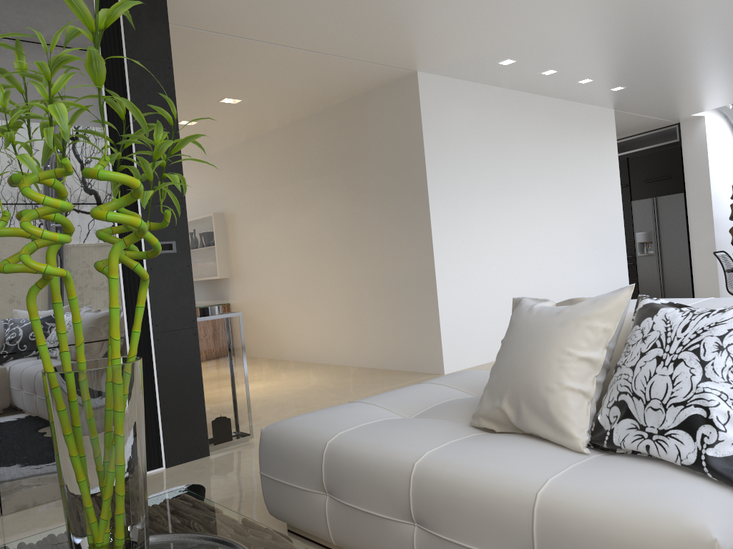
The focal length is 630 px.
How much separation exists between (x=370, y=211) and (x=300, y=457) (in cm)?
444

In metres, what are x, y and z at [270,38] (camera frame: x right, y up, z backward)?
(-0.74, 1.80, -4.86)

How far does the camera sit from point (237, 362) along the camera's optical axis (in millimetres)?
4203

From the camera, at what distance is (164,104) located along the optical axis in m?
3.91

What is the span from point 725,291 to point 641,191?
211 cm

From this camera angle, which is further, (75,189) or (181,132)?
(181,132)

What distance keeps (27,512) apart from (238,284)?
223 inches

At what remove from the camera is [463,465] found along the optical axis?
1930 millimetres

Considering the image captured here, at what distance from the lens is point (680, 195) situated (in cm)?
1005

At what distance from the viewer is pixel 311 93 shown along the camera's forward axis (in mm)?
6446

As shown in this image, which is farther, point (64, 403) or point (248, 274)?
point (248, 274)

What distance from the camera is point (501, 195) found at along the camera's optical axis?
6797mm

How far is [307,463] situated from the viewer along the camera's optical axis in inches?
95.5

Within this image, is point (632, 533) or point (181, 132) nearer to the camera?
point (632, 533)

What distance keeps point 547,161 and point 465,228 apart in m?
1.76

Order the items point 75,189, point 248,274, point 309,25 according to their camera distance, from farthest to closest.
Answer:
1. point 248,274
2. point 309,25
3. point 75,189

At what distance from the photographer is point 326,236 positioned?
23.8 feet

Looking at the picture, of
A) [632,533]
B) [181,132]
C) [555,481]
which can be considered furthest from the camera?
[181,132]

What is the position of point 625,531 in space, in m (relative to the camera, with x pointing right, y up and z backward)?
(0.61, -0.60, -1.49)

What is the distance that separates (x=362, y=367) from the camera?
692 cm

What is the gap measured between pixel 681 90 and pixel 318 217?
15.5 ft

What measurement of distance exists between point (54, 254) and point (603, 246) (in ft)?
25.4

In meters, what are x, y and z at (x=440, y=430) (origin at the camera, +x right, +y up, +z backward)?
(0.27, -0.56, -2.28)
